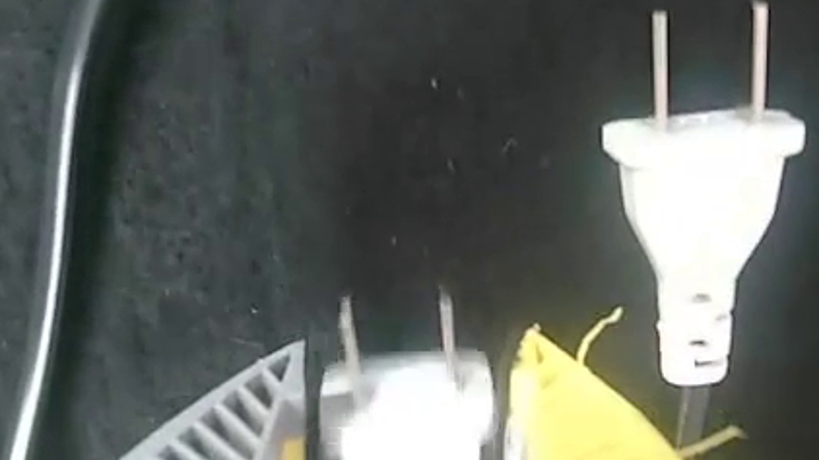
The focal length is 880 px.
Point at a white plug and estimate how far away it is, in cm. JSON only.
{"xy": [699, 175], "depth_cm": 11.1}
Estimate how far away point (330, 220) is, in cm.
12.3
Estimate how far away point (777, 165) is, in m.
0.113
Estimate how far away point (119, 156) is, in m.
0.120
